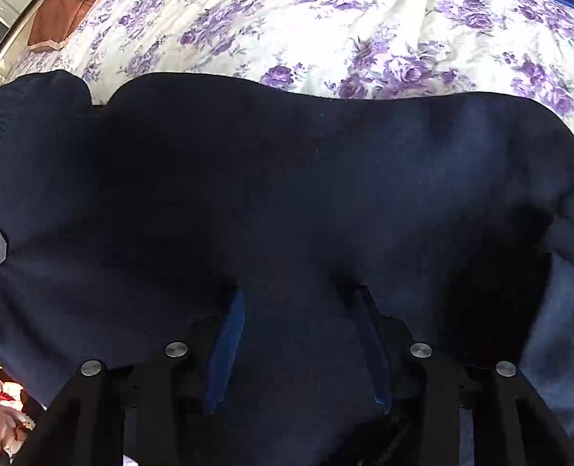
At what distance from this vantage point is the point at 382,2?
148 millimetres

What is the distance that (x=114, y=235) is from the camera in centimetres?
12.6

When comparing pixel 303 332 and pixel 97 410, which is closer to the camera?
pixel 97 410

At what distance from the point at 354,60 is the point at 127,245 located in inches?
6.06

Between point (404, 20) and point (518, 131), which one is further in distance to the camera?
point (404, 20)

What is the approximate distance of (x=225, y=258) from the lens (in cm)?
12.2

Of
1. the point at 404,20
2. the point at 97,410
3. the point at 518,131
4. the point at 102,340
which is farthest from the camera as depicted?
the point at 404,20

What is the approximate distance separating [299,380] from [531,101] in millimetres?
158

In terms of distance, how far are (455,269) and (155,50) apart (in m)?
0.272

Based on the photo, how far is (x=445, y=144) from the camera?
4.00 inches

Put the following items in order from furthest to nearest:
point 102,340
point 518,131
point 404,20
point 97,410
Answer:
point 404,20
point 102,340
point 518,131
point 97,410

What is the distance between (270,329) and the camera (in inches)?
4.59

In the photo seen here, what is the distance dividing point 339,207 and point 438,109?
6.0cm

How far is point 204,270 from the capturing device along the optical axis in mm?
123

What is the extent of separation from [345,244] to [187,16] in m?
0.246

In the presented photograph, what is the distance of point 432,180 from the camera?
104mm

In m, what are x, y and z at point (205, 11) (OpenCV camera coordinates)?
(-0.072, -0.188, 0.196)

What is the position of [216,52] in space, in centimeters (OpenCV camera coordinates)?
(-4.9, -12.1, 17.0)

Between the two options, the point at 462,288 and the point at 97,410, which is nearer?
the point at 97,410

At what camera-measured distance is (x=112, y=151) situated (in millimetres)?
129

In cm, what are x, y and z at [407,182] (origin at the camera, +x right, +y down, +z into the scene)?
(4.6, -1.9, 10.7)

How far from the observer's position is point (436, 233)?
106mm

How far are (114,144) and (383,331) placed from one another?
14.7 cm
